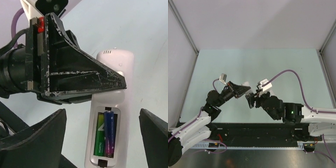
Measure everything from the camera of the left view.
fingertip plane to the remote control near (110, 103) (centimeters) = 2.6
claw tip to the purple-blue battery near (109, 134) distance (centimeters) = 3.9
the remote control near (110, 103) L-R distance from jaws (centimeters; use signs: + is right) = +0.9
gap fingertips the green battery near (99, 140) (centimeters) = 4.7
